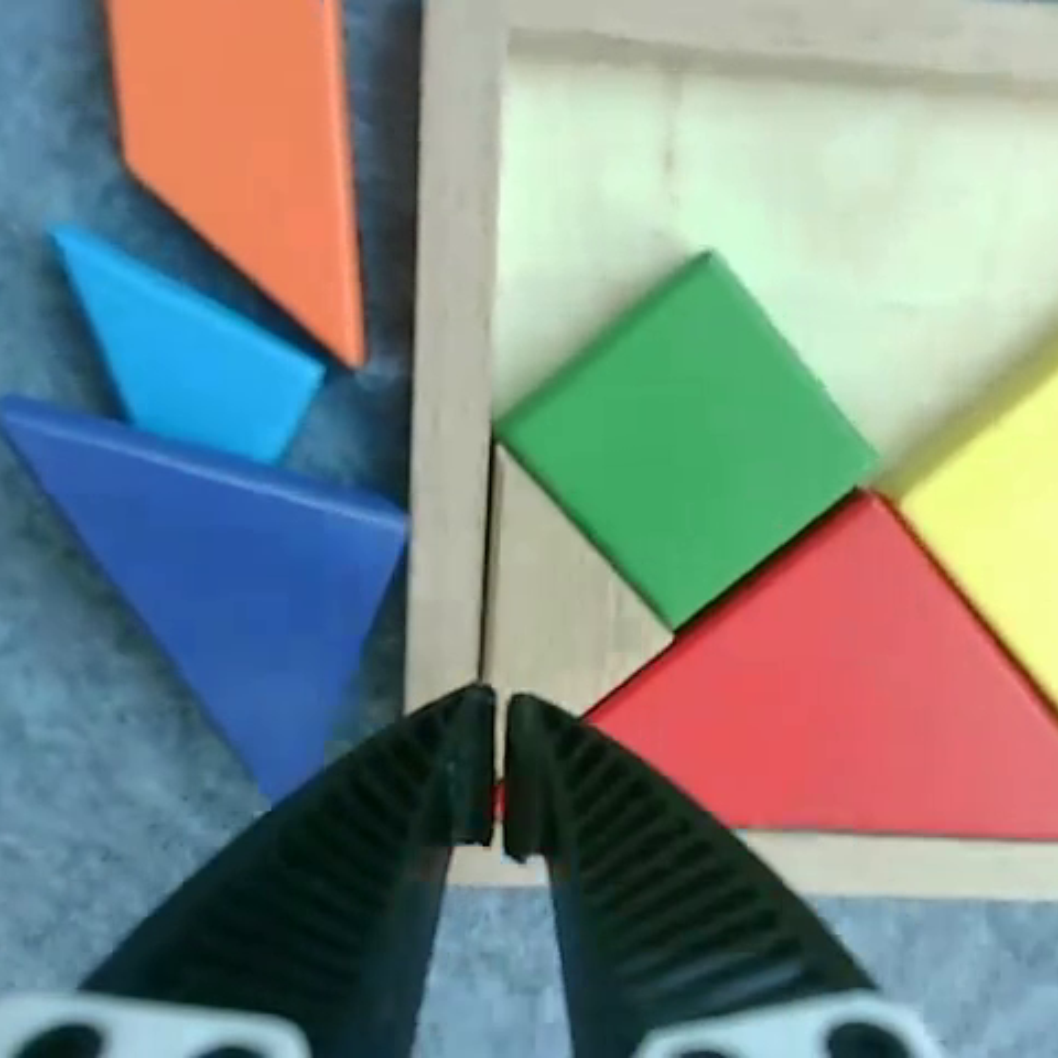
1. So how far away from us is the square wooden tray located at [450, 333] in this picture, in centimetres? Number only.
12.1
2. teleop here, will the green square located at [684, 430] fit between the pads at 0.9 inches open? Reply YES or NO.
NO.
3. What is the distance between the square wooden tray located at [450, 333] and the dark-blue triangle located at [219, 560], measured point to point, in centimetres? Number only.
3.9
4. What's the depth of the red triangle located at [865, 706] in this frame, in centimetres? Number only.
13.4
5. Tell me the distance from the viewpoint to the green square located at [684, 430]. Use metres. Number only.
0.123
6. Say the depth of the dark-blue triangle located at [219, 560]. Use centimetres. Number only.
11.8
